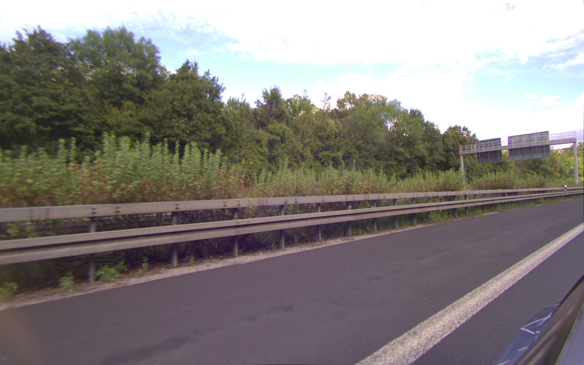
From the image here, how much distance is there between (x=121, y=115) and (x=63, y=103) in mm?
3685

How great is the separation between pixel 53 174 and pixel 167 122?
67.5ft

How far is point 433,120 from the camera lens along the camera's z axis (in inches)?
2040

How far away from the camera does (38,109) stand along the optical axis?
64.4ft

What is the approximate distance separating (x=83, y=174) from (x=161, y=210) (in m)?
1.33

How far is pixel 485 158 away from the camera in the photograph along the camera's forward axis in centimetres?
5470

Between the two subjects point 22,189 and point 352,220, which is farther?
point 352,220

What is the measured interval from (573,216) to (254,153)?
81.1ft

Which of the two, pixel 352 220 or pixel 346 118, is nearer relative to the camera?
pixel 352 220

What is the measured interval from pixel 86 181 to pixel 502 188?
20.7 metres

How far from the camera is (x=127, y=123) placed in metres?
23.8

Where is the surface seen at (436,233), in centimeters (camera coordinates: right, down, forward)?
(420, 149, 856)

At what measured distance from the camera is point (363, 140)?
4103cm

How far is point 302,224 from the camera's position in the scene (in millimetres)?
7380

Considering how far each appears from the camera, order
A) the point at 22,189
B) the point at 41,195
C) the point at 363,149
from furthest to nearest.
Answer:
the point at 363,149 > the point at 41,195 > the point at 22,189

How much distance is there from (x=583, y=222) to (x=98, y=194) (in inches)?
601

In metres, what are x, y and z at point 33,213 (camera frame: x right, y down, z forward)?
(-3.66, 0.47, 4.34)

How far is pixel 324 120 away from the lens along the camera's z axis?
3936 cm

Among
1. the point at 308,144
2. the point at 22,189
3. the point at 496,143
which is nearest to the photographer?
the point at 22,189

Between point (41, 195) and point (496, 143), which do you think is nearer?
point (41, 195)

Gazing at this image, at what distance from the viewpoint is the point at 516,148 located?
50733 millimetres

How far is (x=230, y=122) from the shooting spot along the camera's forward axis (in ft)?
101

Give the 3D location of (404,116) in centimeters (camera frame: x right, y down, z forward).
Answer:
(1849, -960, 4807)
